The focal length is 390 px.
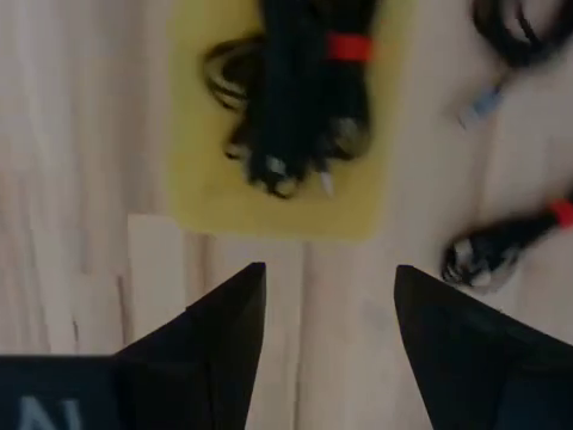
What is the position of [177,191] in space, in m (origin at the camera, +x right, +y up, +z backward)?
(-0.081, 0.017, -0.290)

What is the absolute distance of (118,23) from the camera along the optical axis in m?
0.26

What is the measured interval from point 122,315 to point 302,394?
171 millimetres

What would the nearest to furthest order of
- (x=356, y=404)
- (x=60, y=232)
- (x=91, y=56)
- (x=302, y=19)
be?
(x=302, y=19) < (x=91, y=56) < (x=60, y=232) < (x=356, y=404)

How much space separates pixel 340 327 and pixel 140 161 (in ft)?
0.68

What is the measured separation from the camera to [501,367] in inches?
2.34

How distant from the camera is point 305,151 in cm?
26.0

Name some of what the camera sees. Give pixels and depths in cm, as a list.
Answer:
- flat yellow tray (192,190): 29.0 cm

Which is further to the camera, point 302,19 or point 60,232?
point 60,232

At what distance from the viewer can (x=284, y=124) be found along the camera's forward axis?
25.0 cm

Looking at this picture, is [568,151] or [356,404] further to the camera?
[356,404]

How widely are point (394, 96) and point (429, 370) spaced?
0.23 meters

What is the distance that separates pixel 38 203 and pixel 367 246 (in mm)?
249

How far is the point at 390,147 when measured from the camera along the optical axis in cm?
28.3

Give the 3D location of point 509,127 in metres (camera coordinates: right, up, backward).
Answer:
(0.166, 0.066, -0.281)

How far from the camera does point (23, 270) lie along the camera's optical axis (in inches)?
12.00

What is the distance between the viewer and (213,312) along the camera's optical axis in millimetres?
74

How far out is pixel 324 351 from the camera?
33.4 centimetres
